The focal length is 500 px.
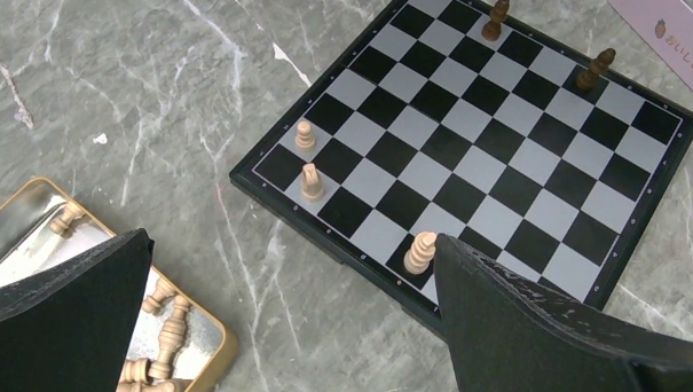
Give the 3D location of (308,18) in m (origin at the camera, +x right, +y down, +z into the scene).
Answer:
(-0.038, -0.172, 0.476)

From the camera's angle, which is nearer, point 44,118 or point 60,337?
point 60,337

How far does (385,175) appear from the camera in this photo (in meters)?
0.395

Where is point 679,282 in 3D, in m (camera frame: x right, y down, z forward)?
(0.250, 0.065, 0.391)

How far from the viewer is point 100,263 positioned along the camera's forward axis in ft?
0.367

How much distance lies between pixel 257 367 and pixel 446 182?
19.9cm

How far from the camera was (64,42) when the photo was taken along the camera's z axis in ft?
1.481

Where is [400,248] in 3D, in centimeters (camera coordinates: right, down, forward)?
(3.9, 3.8, 37.2)

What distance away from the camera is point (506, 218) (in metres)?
0.385

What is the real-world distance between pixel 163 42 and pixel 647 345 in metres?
0.471

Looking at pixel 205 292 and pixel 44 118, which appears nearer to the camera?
pixel 205 292

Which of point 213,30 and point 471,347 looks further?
point 213,30

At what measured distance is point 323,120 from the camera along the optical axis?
41.3cm

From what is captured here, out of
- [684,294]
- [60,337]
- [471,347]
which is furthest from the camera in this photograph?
[684,294]

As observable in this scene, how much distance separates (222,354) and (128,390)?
69 millimetres

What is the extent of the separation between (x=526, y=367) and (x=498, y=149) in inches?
13.39

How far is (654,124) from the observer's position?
42.7 cm

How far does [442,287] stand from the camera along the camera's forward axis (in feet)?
0.465

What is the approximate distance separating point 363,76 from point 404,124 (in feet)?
0.193

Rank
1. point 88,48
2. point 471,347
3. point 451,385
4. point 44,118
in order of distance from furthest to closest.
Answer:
point 88,48, point 44,118, point 451,385, point 471,347

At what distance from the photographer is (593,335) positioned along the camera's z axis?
7.8 centimetres

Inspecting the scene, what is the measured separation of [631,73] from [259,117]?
13.48 inches

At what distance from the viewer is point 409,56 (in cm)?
44.3
